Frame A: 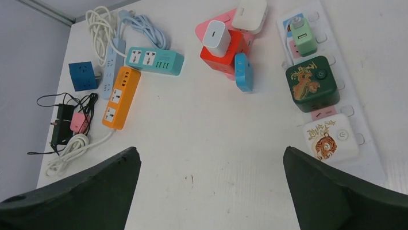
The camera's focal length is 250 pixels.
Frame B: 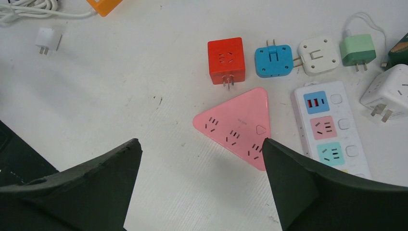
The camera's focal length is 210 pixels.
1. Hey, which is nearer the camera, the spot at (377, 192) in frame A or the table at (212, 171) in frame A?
the spot at (377, 192) in frame A
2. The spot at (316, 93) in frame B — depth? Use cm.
33.5 cm
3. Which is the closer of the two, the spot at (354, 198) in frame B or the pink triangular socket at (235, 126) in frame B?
the spot at (354, 198) in frame B
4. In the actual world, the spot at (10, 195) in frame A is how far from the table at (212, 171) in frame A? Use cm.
73.1 cm
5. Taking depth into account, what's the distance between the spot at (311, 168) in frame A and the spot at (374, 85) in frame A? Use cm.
33.1 cm
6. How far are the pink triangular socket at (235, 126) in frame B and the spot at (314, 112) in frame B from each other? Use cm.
12.7 cm
